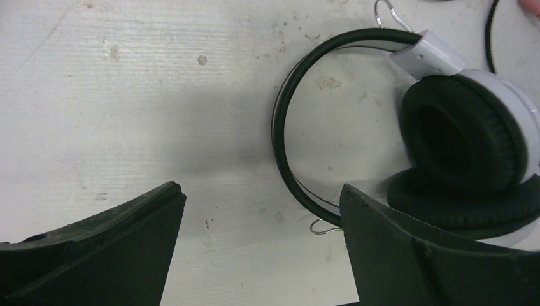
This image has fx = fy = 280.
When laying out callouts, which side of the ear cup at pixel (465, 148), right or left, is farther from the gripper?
right
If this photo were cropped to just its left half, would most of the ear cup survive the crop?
no
